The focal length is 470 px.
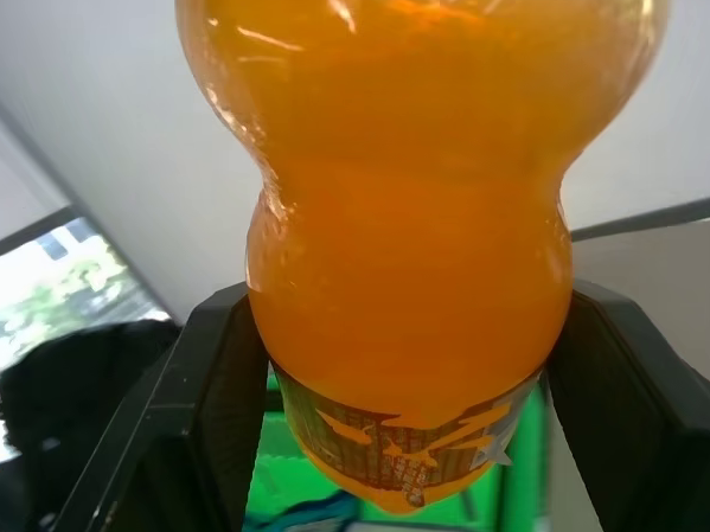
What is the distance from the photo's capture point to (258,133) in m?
0.062

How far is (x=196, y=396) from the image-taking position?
0.062 m

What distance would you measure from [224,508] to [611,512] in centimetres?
5.7

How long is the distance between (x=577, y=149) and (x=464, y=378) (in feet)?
0.120

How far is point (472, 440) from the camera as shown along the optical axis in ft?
0.255

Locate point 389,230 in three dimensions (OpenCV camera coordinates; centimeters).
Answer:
(0.4, -0.5, 6.1)

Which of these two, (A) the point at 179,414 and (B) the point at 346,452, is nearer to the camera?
(A) the point at 179,414

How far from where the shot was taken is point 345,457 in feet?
0.272

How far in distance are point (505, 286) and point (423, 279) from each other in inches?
0.49

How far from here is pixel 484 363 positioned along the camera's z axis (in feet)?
0.226

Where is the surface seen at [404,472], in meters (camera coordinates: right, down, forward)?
(0.009, 0.036, 0.082)

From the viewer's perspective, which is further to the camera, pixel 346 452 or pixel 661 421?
pixel 346 452

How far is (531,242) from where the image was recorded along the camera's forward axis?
0.218 ft

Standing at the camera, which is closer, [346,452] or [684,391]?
[684,391]

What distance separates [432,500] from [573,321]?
0.043 metres

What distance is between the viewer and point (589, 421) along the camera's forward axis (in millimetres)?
72

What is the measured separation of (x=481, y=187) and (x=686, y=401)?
3.9cm

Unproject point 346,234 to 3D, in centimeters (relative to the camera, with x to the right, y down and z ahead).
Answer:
(-0.1, -0.4, 6.2)

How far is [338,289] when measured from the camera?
0.214 feet

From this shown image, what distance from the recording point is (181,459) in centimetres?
6.0

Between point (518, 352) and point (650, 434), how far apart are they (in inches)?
0.78
